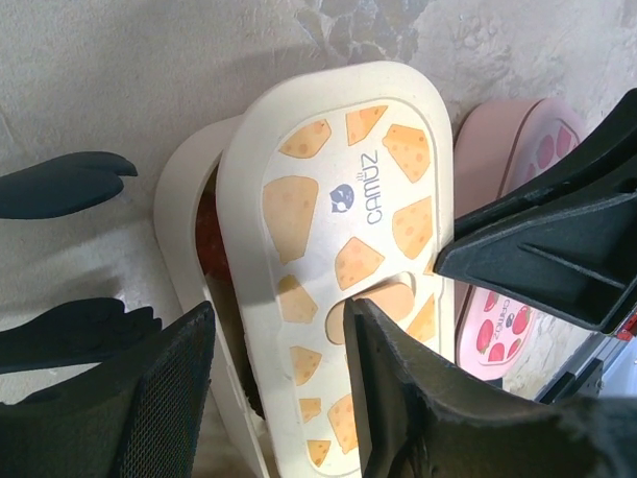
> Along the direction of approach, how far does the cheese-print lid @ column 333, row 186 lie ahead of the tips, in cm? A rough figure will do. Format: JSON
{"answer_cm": 3}
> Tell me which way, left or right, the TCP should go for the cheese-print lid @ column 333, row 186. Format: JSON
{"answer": "right"}
